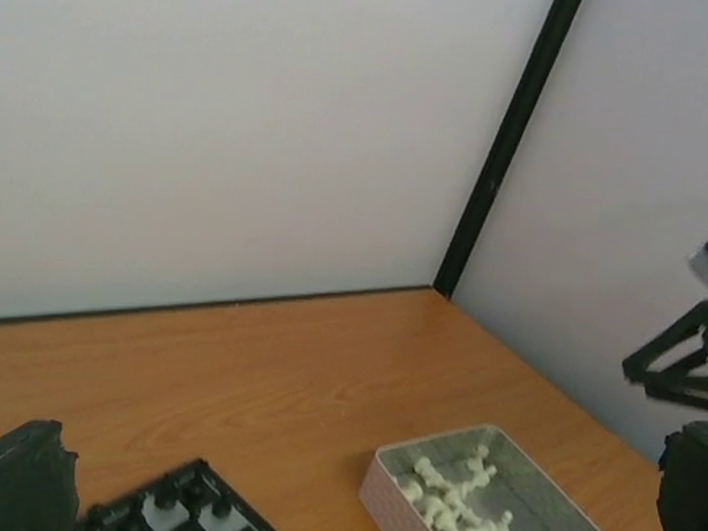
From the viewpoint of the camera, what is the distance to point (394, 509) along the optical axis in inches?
21.80

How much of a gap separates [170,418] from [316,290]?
0.389 m

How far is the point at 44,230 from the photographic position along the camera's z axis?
2.159 feet

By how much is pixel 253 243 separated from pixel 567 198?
480mm

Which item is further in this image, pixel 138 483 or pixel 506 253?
pixel 506 253

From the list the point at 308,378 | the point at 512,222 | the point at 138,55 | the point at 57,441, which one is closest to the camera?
the point at 57,441

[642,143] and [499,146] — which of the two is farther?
[499,146]

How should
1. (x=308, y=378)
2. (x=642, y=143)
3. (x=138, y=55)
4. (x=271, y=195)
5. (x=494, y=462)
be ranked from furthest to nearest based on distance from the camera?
(x=642, y=143)
(x=271, y=195)
(x=308, y=378)
(x=494, y=462)
(x=138, y=55)

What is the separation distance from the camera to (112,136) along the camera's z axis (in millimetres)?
646

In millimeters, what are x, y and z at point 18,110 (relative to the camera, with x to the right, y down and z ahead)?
(-311, -144, 580)

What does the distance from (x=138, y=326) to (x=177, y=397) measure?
0.122m

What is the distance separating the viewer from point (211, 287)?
32.84 inches

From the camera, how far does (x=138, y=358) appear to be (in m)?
0.667

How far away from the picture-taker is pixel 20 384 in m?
0.581

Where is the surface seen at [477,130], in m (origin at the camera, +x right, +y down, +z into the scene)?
(0.193, -0.212, 0.983)

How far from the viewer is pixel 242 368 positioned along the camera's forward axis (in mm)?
710

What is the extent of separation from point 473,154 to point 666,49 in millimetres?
311

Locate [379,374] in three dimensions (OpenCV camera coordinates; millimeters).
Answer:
(32, 134, 790)

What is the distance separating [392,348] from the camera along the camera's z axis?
852mm

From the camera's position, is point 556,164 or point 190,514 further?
point 556,164

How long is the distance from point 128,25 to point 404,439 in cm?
50.7

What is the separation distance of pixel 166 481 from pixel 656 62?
0.798m

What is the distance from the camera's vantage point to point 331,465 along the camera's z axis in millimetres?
622
